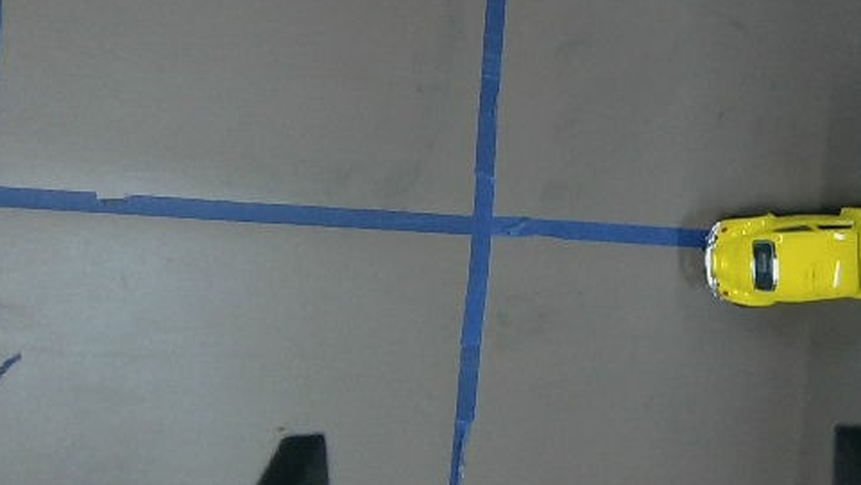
The lateral shift required before the jaws line up with the yellow beetle car is 0.11 m to the right.
Ignoring sideways offset, the yellow beetle car is ahead of the fingertips along the gripper's axis by 0.26 m.
